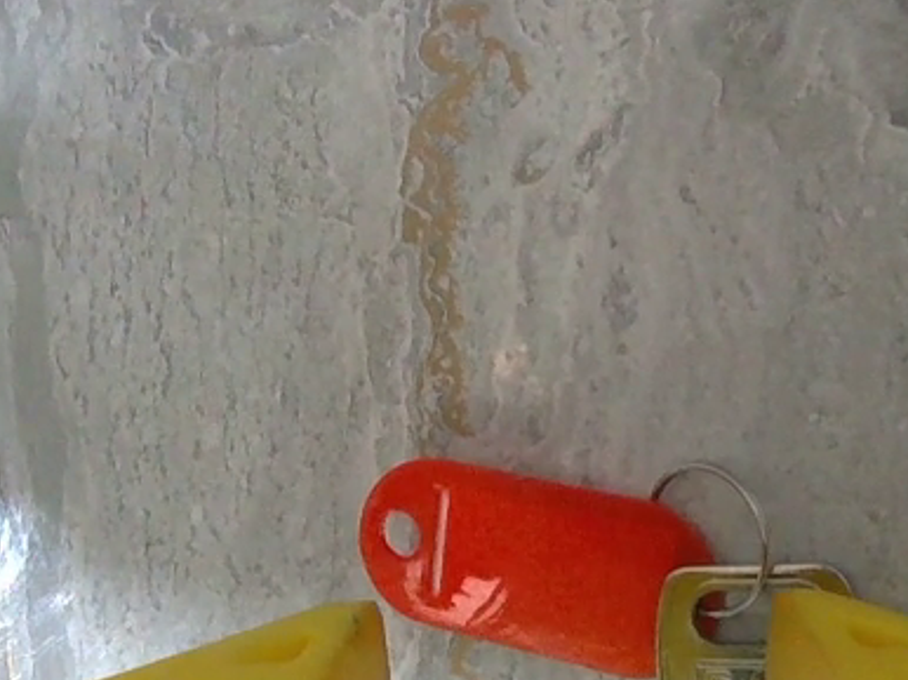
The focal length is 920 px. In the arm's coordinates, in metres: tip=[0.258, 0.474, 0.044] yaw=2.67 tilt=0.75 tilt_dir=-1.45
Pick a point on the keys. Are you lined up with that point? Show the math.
Keys: at (518, 570)
Where the gripper would land if lowered vertically: (644, 612)
Error right in the picture: about -0.017 m
Error up in the picture: about 0.004 m
Picture right, in the arm's axes = (cos(yaw), sin(yaw)) = (cos(2.67), sin(2.67)) = (-0.891, 0.454)
Picture up, in the arm's axes = (-sin(yaw), cos(yaw)) = (-0.454, -0.891)
Move = error right * picture right + error up * picture up = -0.017 * (-0.891, 0.454) + 0.004 * (-0.454, -0.891) = (0.013, -0.011) m
Goal = tip + move = (0.258, 0.474) + (0.013, -0.011) = (0.271, 0.463) m
Distance to move = sqrt(0.013^2 + (-0.011)^2) = 0.017 m
Lined up (within 0.02 m)? 0.017 < 0.02, so yes
